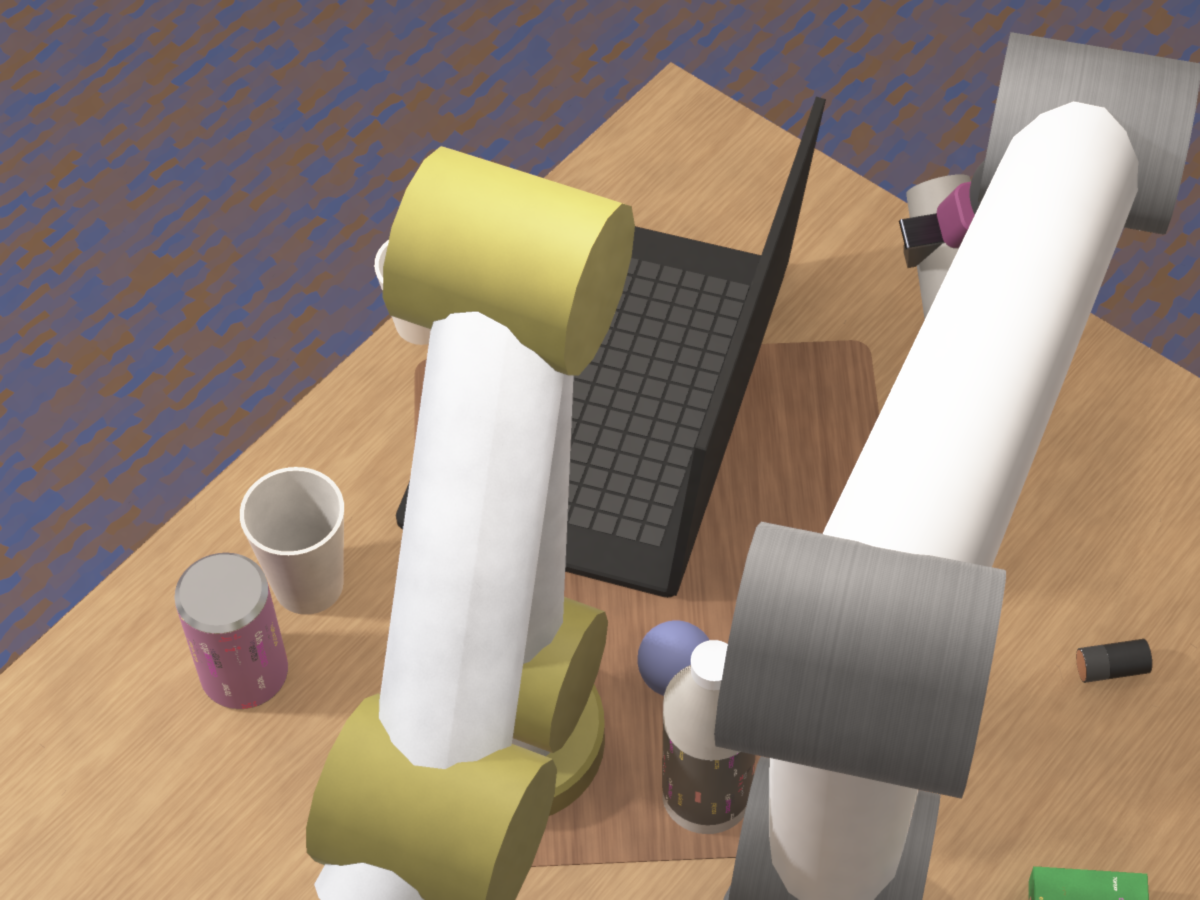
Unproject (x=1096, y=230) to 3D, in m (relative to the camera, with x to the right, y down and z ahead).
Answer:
(0.283, -0.125, 1.343)

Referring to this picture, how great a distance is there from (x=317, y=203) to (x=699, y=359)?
1.189 m

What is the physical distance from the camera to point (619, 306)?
75.96 inches

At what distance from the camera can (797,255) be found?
197.5cm

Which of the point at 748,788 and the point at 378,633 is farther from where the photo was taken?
the point at 378,633

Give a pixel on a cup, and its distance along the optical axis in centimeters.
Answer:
(296, 525), 178.3 centimeters

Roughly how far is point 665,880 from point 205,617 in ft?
1.222

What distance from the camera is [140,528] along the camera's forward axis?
8.896ft

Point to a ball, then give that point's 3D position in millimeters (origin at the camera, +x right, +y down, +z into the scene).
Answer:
(667, 652), at (49, 146, 1701)

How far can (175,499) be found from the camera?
2733mm

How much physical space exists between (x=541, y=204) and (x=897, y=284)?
2.377ft

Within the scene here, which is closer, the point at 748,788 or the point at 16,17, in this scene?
the point at 748,788

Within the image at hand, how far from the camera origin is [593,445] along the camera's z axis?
6.083ft

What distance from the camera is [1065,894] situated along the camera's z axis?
162.4 centimetres

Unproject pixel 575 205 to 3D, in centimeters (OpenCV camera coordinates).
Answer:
(-1.3, -13.4, 128.9)

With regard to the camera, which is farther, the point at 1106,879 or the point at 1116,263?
the point at 1116,263

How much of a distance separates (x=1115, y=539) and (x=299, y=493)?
2.050ft

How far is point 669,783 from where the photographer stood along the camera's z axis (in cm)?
164.8

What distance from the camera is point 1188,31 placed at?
312.4 centimetres
